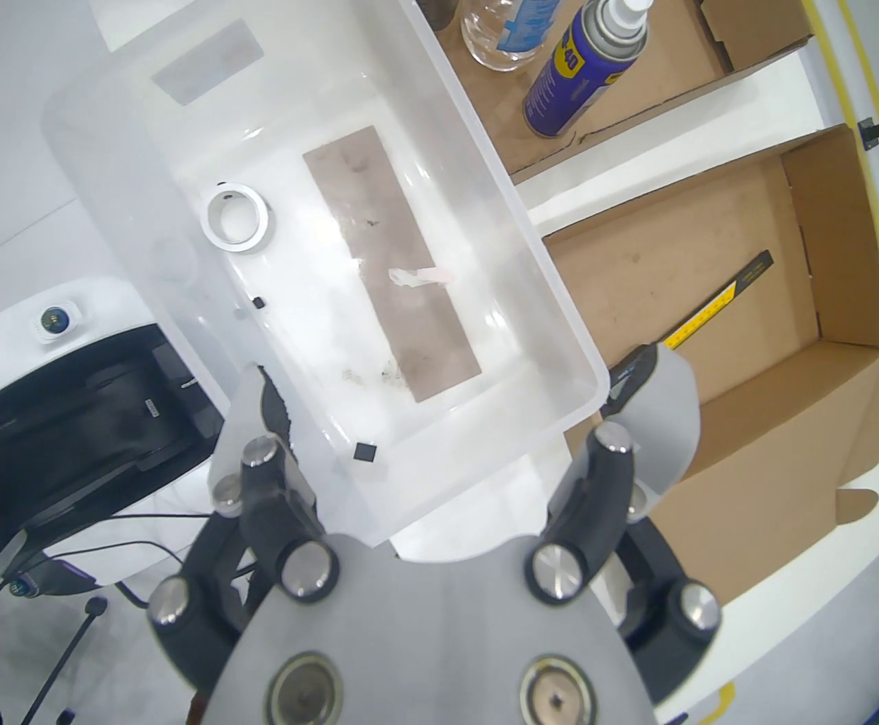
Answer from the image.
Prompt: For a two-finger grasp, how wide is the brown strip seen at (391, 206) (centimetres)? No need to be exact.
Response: 6 centimetres

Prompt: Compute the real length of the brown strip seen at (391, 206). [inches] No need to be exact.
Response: 8 inches

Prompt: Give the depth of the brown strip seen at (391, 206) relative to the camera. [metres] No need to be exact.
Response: 0.26 metres

